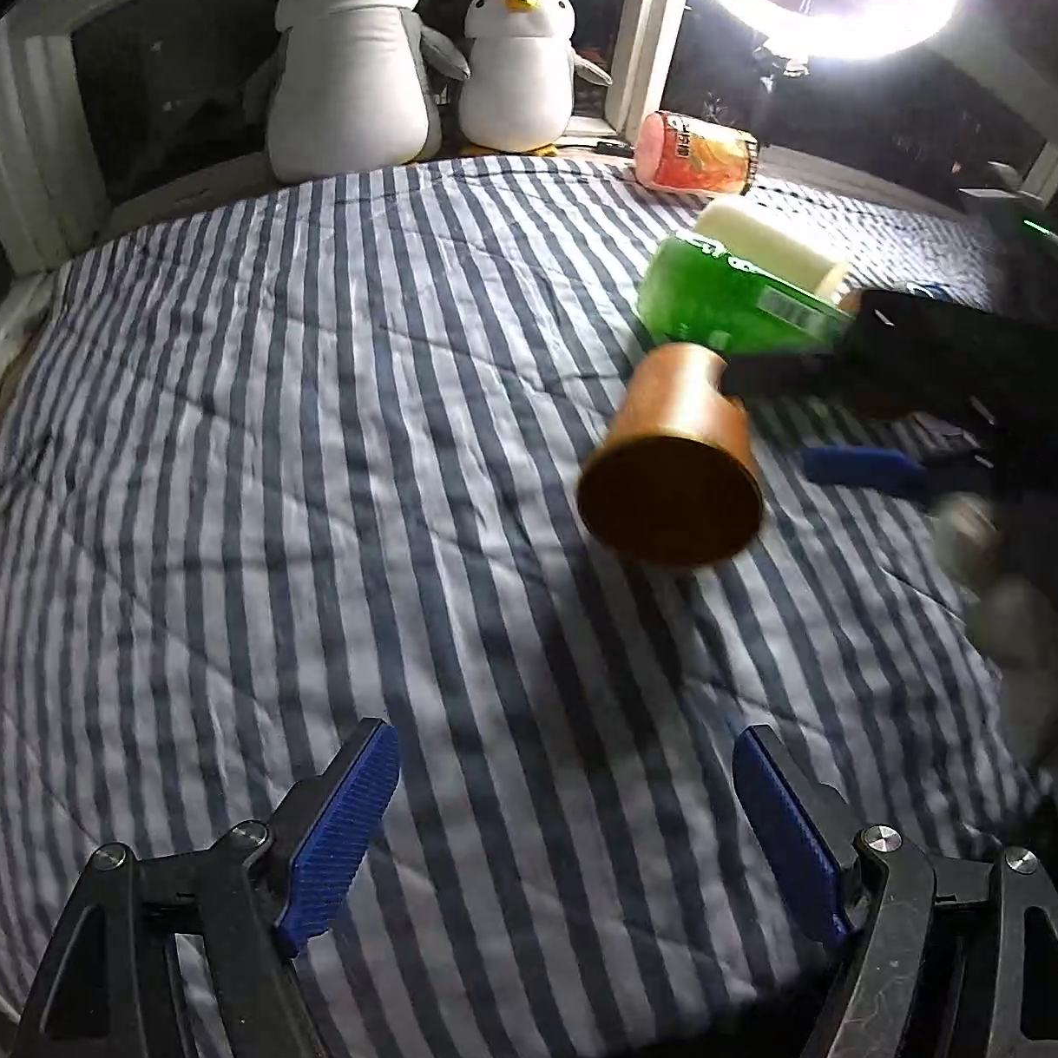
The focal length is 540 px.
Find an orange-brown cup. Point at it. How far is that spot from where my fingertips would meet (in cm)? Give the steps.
Where the fingertips would meet: at (566, 719), depth ≈ 13.1 cm
Orange-brown cup: at (672, 463), depth ≈ 22.6 cm
Forward = object depth - fingertip depth = 22.6 - 13.1 = 9.5 cm
Right of the fingertips ≈ 4.6 cm
Down from the fingertips ≈ -8.6 cm
Distance = √(forward² + right² + down²) = √(9.5² + 4.6² + (-8.6)²) = 13.6 cm
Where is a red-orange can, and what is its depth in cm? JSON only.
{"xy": [695, 150], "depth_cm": 34.6}
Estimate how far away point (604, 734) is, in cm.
19.8
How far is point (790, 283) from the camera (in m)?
0.28
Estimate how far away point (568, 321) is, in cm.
29.8
